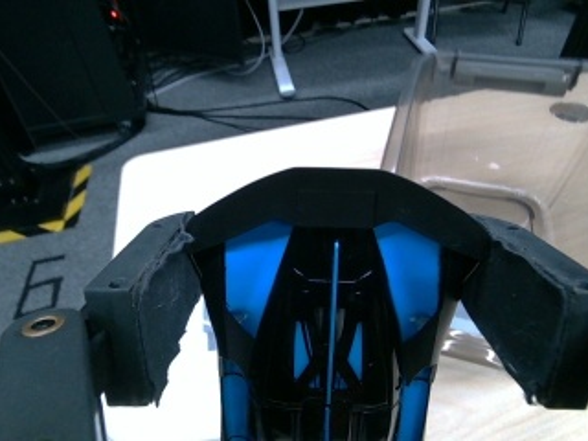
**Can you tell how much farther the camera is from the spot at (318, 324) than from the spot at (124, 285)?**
2.6 cm

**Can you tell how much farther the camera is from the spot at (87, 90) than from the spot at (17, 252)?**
27.2 cm

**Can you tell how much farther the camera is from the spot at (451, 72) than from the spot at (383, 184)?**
26.4 cm

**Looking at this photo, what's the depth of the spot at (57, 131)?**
156.8 cm

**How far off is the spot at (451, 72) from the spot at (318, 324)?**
32.2 cm

